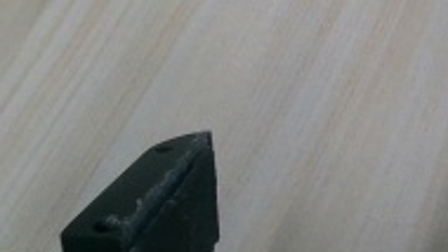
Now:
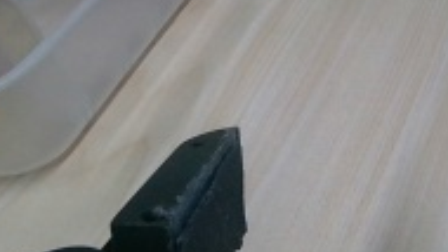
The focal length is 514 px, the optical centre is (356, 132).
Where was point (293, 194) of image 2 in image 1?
[237, 21]
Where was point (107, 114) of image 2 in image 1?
out of view
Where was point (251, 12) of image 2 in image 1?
out of view
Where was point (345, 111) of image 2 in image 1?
out of view
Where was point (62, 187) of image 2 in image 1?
out of view
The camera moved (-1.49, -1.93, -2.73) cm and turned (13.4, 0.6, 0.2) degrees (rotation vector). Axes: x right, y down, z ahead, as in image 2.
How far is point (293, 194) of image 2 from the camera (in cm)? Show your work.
Match in image 1: (237, 21)
Lens distortion: small
Without the rotation = (237, 21) rotated by (-13.4, -0.6, -0.2) degrees = (234, 143)
Shift in x = 234 - 293 = -59 px
Pixels from centre = 234 - 356 = -122 px
Depth = (focal length × move right - pixels from centre × move ahead) / shift = (514 × (-1.49) - (-122) × (-2.73)) / (-59) = (-765.86 - 333.06) / (-59) = -1098.92 / (-59) = 18.6 cm
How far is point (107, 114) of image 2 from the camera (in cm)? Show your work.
Match in image 1: out of view, so can't triangulate
Depth ≈ 20.1 cm
